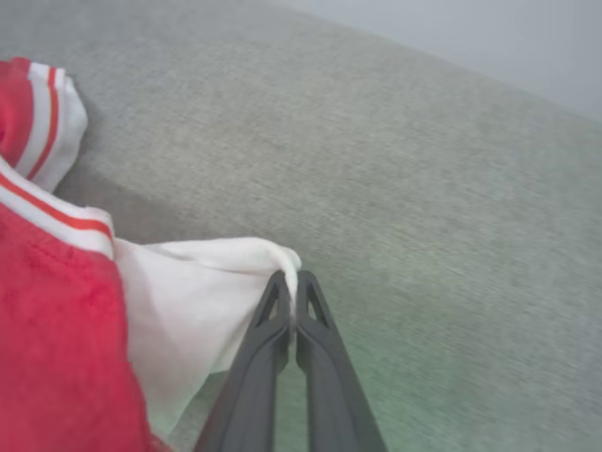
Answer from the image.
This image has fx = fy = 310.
measured depth of the spot at x=515, y=58 = 12 inches
measured depth of the spot at x=387, y=50 = 8 inches
measured depth of the spot at x=239, y=220 = 6 inches
measured depth of the spot at x=16, y=163 = 5 inches
measured depth of the spot at x=560, y=169 = 7 inches
measured depth of the spot at x=597, y=226 = 7 inches
